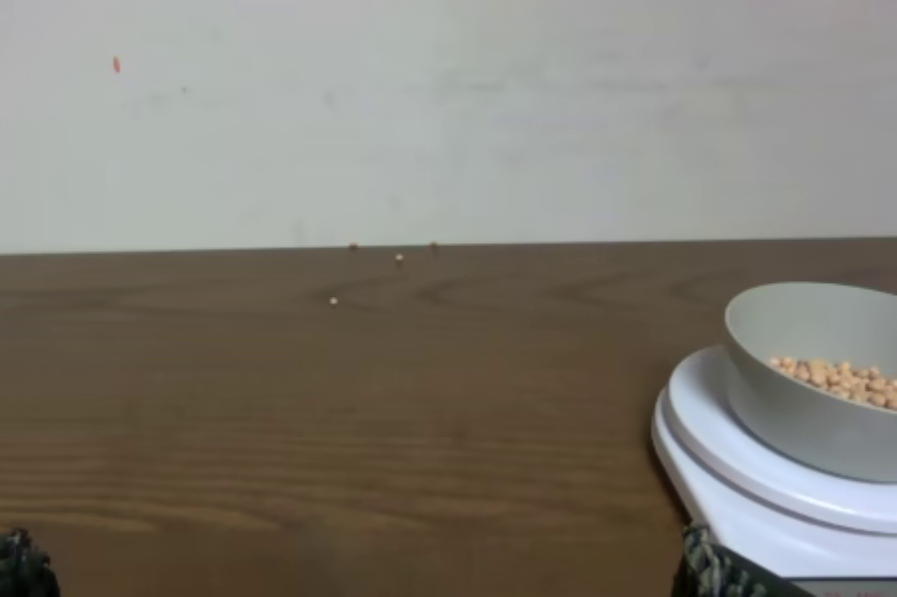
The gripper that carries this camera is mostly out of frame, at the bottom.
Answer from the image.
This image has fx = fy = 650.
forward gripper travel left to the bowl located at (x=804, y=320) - 24.5 cm
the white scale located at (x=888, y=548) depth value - 26.9 cm
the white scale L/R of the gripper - right
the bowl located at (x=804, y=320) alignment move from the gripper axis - right 23.2 cm; down 6.4 cm
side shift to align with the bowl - right 23.2 cm
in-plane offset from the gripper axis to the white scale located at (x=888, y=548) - right 21.9 cm; down 12.1 cm
